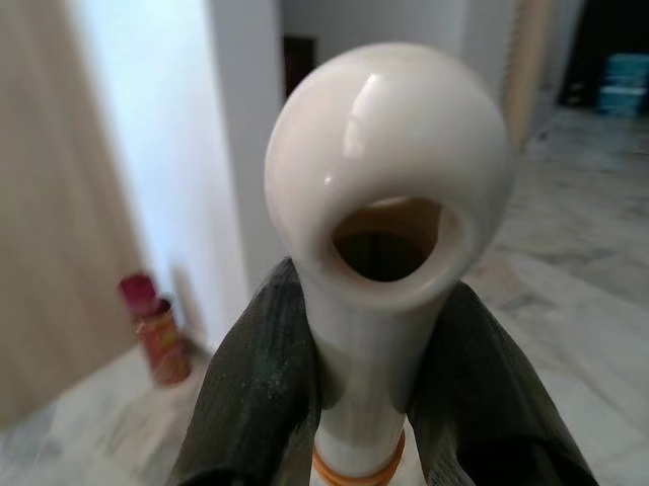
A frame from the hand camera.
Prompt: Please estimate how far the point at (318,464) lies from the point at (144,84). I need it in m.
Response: 0.864

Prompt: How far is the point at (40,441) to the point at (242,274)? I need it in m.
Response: 0.610

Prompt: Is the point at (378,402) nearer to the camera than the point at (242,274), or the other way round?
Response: point at (378,402)

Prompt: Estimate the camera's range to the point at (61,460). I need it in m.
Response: 0.888

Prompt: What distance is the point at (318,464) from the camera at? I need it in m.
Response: 0.099

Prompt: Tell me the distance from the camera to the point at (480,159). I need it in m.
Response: 0.066

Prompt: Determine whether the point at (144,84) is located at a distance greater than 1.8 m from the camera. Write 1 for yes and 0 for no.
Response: 0

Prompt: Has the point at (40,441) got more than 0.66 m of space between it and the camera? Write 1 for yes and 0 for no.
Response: 1

